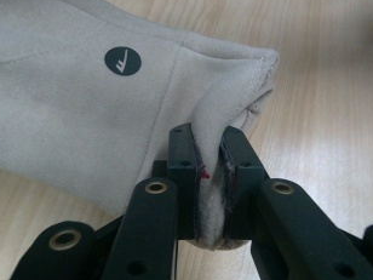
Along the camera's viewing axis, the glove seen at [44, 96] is 16.0 centimeters out.
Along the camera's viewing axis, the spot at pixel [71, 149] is 15.7 centimeters out.
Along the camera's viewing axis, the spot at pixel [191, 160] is 8.3 centimeters out.
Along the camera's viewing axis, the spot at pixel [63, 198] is 16.8 centimeters out.
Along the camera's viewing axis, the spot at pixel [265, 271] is 7.0 centimeters out.
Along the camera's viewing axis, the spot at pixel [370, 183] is 17.2 centimeters out.
